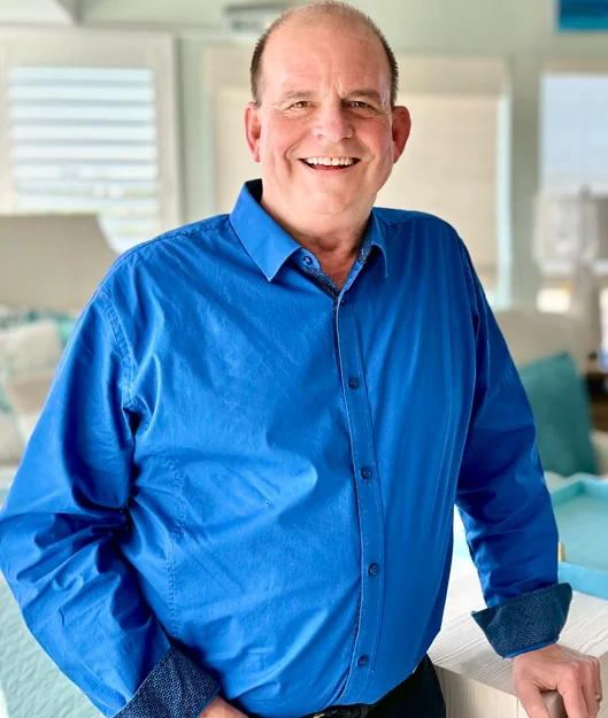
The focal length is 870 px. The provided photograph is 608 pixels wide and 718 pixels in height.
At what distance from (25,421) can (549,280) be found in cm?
273

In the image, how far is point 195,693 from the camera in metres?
0.86

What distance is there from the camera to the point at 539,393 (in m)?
2.63

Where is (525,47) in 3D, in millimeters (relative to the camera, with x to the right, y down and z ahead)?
(1040, -1460, 4086)

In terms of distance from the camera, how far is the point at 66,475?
0.84 m

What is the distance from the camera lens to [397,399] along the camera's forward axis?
0.92 metres

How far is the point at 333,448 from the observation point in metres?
0.88

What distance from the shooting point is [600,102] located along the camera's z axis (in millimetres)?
4238

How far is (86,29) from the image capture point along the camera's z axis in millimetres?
3666

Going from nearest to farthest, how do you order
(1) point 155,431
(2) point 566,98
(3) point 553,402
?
(1) point 155,431, (3) point 553,402, (2) point 566,98

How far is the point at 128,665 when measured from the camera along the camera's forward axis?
2.79 ft

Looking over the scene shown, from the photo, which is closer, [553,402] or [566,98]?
[553,402]

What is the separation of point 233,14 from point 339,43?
9.88ft

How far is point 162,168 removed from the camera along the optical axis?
379 centimetres

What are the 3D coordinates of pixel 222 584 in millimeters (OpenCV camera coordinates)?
(-82, 227, 880)

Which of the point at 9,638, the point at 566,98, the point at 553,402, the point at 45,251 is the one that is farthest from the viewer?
the point at 566,98

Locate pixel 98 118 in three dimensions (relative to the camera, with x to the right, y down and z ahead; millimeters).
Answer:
(-860, -1005, 3646)

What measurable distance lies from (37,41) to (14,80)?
7.8 inches

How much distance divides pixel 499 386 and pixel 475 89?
337cm

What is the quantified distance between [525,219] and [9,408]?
8.70 ft

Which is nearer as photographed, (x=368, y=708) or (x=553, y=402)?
(x=368, y=708)

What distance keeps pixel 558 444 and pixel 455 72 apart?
217cm

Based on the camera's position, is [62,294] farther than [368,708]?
Yes
